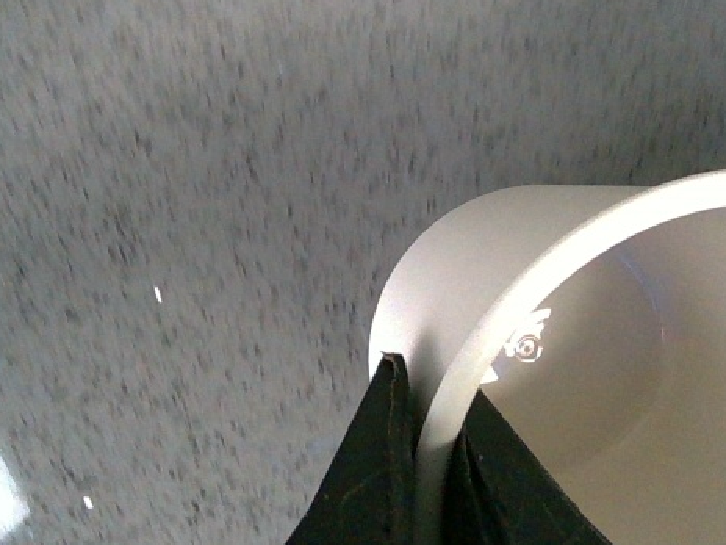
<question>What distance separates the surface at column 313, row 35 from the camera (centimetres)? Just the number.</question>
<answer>20.9</answer>
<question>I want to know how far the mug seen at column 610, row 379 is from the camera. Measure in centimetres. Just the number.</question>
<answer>16.8</answer>
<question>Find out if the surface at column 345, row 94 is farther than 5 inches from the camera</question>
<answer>yes</answer>
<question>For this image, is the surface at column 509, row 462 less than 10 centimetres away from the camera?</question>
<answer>yes</answer>
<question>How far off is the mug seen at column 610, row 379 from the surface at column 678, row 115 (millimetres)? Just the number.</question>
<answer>103</answer>
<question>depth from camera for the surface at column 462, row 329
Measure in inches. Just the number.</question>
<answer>3.2</answer>
